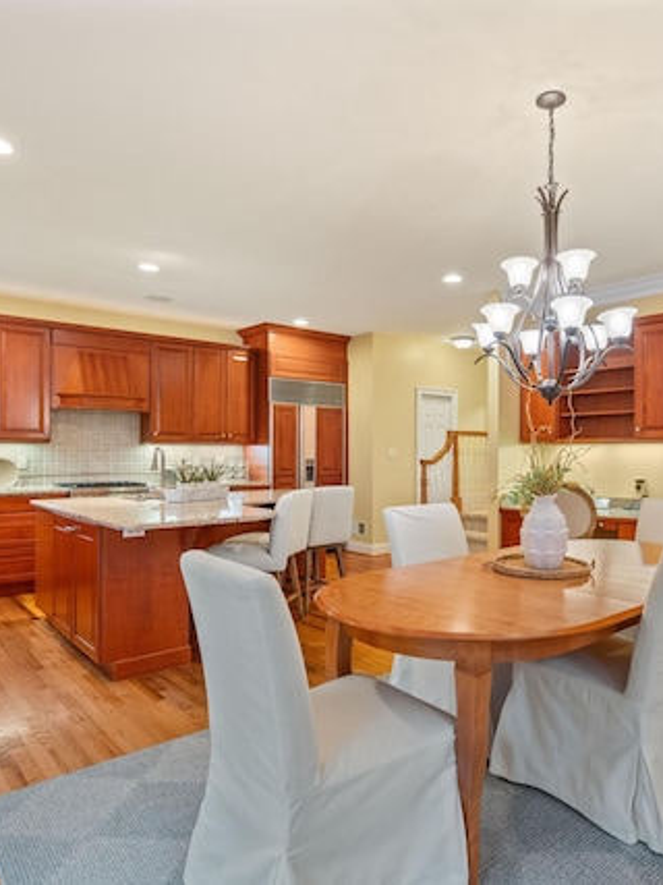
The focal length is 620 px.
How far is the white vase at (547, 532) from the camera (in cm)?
245.1
